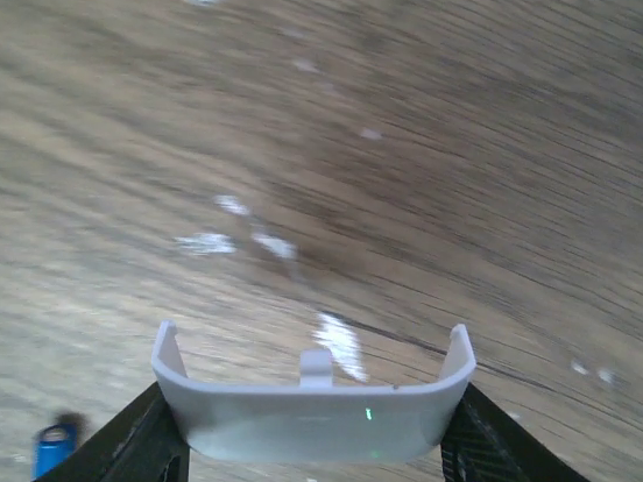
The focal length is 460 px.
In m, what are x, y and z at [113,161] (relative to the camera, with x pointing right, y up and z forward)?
(-0.058, 0.022, 0.127)

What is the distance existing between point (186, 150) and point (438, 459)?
0.12 meters

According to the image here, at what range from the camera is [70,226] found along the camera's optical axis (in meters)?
0.13

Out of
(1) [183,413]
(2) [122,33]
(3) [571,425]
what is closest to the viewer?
(1) [183,413]

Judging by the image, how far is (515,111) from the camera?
0.402ft

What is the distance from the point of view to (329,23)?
0.12m

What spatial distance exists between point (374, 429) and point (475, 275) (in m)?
0.07

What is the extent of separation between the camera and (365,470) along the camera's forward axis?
0.477ft

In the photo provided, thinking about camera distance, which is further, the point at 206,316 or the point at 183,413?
the point at 206,316

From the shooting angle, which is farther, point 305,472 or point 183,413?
point 305,472

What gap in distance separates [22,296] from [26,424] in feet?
0.14

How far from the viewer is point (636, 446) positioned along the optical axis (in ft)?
0.47

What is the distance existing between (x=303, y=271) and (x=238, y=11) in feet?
0.24

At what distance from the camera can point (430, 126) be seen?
0.406 feet

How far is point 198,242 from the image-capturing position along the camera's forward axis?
5.17 inches

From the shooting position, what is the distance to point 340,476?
5.75 inches

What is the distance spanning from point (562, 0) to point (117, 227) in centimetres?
13.6

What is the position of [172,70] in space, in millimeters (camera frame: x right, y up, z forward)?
(-40, 46, 122)

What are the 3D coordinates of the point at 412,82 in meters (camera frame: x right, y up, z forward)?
(0.025, 0.043, 0.122)

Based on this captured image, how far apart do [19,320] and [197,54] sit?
0.10 m

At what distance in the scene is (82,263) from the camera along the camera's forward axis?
13.3 centimetres

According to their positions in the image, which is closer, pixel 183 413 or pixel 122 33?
pixel 183 413

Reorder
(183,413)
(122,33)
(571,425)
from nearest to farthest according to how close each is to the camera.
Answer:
(183,413) → (122,33) → (571,425)
